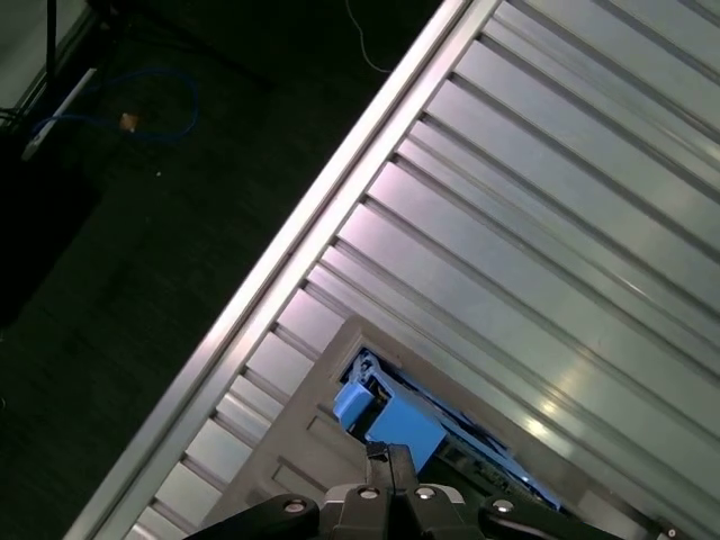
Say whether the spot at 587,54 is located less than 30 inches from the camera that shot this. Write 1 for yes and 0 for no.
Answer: 1
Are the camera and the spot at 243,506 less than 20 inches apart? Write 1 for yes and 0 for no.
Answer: 1
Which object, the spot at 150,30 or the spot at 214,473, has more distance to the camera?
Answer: spot at 150,30
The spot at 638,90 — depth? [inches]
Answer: 13.5
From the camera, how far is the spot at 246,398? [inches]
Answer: 13.2
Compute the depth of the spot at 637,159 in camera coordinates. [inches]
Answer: 13.4
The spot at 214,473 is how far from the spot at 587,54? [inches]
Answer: 17.0
